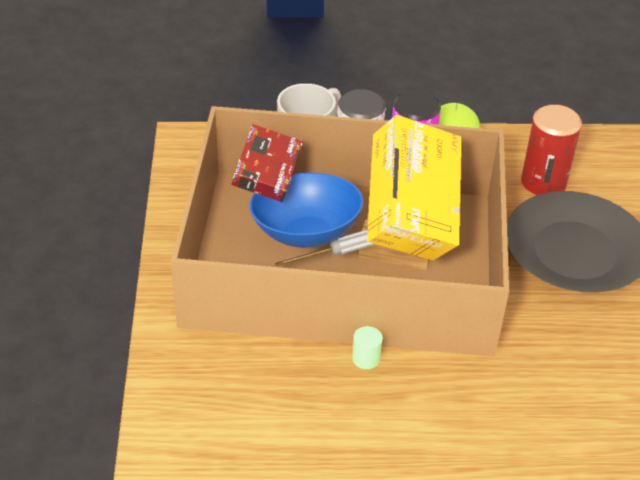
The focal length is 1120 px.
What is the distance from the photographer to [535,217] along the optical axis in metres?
1.56

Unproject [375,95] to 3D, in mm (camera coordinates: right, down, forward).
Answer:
(78, -202, 1570)

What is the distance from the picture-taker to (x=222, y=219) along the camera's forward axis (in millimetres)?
1555

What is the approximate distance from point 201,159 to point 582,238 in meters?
0.53

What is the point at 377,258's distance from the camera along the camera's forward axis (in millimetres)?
1501

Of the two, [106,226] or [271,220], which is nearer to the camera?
[271,220]

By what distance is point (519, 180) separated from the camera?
5.365 ft

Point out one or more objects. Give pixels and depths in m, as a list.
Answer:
- box [415, 189]: 1.366 m
- cylinder [367, 347]: 1.352 m

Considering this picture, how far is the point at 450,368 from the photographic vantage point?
4.536ft

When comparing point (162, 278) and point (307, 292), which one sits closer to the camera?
point (307, 292)

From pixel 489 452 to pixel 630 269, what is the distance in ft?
1.17

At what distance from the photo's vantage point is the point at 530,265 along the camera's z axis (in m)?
1.49

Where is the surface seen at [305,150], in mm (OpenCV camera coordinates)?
(-20, -126, 1577)

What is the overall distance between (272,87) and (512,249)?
5.505ft

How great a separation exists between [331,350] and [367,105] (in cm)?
36.2

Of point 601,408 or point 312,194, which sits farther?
point 312,194

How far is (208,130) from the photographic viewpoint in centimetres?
150.8

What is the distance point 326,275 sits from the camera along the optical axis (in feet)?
4.34
